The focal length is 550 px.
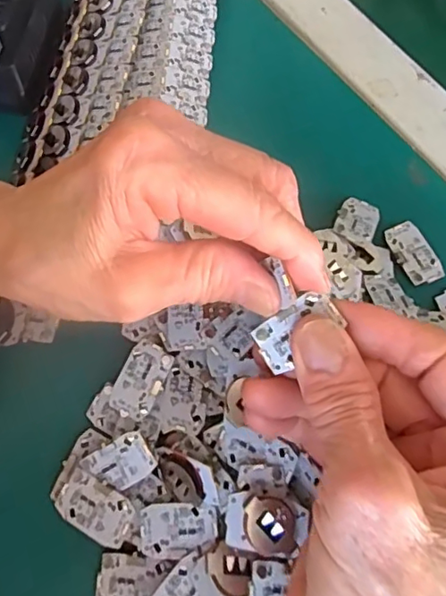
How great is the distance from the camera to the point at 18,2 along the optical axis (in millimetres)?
235

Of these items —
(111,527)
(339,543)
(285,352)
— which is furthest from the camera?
(111,527)

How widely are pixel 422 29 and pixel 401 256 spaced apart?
0.209 m

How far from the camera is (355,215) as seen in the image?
27.7 cm

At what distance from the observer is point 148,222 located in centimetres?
17.2

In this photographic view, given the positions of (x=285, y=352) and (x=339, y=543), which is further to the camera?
(x=285, y=352)

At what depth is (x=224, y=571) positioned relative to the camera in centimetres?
22.2

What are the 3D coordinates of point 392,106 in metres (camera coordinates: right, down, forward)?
(0.095, -0.107, 0.303)

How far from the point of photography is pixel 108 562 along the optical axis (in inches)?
9.39

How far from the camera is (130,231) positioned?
173mm

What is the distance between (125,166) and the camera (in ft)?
0.503

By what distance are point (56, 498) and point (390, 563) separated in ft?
0.435

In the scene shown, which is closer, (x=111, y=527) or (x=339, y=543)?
(x=339, y=543)

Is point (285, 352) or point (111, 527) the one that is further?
point (111, 527)

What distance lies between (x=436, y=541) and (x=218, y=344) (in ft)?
0.325

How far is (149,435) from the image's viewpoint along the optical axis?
24.1 cm

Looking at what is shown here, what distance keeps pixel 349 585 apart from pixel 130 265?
99 mm

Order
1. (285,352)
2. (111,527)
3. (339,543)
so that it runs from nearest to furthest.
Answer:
(339,543) < (285,352) < (111,527)

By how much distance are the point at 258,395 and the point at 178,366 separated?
0.177 ft

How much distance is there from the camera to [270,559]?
0.737ft

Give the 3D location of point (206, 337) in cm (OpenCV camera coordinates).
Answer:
(-0.7, 1.4, 23.4)

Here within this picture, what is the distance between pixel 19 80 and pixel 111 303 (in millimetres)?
147

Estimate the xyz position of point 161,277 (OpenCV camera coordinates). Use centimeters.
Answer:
(-2.0, -0.7, 17.8)
